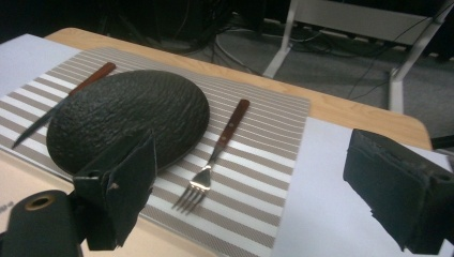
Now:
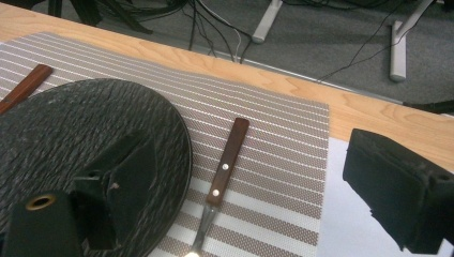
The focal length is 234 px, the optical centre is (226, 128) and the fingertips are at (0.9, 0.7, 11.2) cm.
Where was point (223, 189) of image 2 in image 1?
[228, 138]
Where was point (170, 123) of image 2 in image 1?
[196, 97]
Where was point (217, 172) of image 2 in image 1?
[225, 128]
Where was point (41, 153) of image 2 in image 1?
[105, 112]
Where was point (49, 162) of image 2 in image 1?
[110, 117]
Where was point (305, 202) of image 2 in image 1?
[285, 150]
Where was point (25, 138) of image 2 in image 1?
[95, 102]
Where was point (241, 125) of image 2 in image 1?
[244, 103]
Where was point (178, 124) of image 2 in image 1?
[201, 97]
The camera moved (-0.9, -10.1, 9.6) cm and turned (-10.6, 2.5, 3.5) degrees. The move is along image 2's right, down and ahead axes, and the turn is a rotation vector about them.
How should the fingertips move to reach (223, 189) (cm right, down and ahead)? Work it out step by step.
In image 1: (228, 138)
Lens distortion: small
Corrected for the turn = (228, 138) rotated by (10.6, -2.5, -3.5) degrees = (217, 95)
Parallax in y = 95 - 189 = -94 px
Pixels from centre = 95 - 128 = -33 px
Depth = (focal length * move down - pixels from centre * move ahead) / parallax = (234 * (-10.1) - (-33) * 9.6) / (-94) = (-2363.4 - (-316.8)) / (-94) = -2046.6 / (-94) = 21.8 cm
Right of the camera = (x - centre x) * depth / focal length = (223 - 226) * 21.8 / 234 = -0.3 cm
Down from the camera = (y - centre y) * depth / focal length = (189 - 128) * 21.8 / 234 = 5.7 cm
From the fingertips = (right, down, depth) - fingertips = (-0.3, 5.7, 21.8) - (0.9, 0.7, 11.2) = (-1.2, 5.0, 10.6) cm
If I closed now, would that point be between the fingertips? no
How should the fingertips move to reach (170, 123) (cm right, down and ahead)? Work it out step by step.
In image 1: (196, 97)
Lens distortion: small
Corrected for the turn = (196, 97) rotated by (10.6, -2.5, -3.5) degrees = (181, 53)
Parallax in y = 53 - 123 = -70 px
Pixels from centre = 53 - 128 = -75 px
Depth = (focal length * move down - pixels from centre * move ahead) / parallax = (234 * (-10.1) - (-75) * 9.6) / (-70) = (-2363.4 - (-720)) / (-70) = -1643.4 / (-70) = 23.5 cm
Right of the camera = (x - centre x) * depth / focal length = (170 - 226) * 23.5 / 234 = -5.6 cm
Down from the camera = (y - centre y) * depth / focal length = (123 - 128) * 23.5 / 234 = -0.5 cm
From the fingertips = (right, down, depth) - fingertips = (-5.6, -0.5, 23.5) - (0.9, 0.7, 11.2) = (-6.5, -1.2, 12.3) cm
If I closed now, would that point be between the fingertips? no
